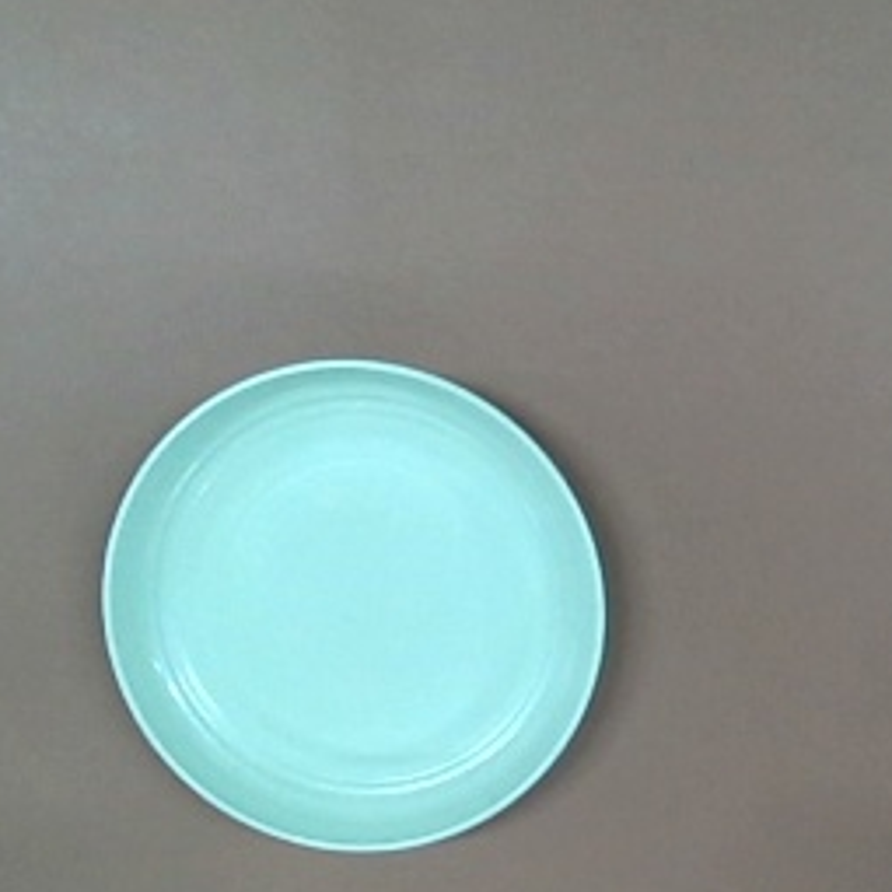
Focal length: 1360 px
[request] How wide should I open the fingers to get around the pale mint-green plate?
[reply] About 19.8 centimetres
